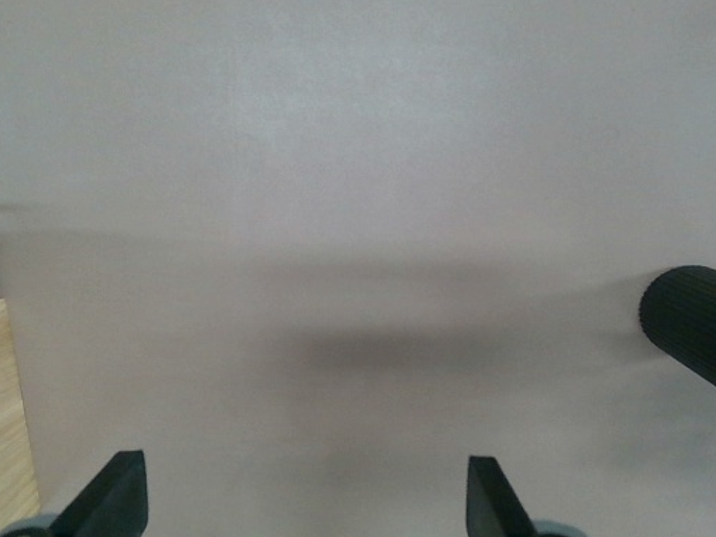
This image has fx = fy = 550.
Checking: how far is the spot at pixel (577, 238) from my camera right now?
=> 21.7 inches
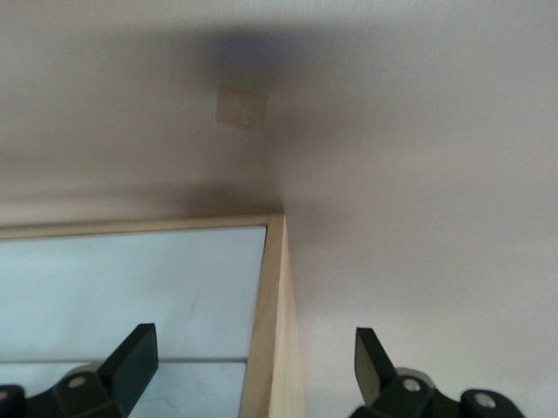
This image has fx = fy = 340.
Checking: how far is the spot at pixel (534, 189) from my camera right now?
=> 8.6 inches
